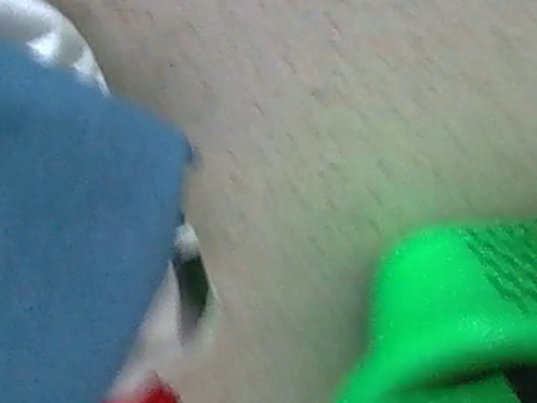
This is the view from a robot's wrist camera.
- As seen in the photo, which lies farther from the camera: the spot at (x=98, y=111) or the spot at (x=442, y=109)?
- the spot at (x=442, y=109)
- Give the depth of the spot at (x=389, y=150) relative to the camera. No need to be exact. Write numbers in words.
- thirty centimetres
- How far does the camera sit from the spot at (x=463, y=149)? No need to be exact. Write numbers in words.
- thirty-one centimetres
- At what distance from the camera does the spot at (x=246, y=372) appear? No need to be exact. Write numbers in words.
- thirty-eight centimetres
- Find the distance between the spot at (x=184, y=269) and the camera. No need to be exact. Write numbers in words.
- twenty-eight centimetres
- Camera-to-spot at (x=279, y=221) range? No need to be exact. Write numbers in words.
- thirty-two centimetres
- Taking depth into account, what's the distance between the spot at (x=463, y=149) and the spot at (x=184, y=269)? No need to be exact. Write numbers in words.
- thirteen centimetres
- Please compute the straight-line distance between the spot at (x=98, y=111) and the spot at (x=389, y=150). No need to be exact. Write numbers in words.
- thirteen centimetres
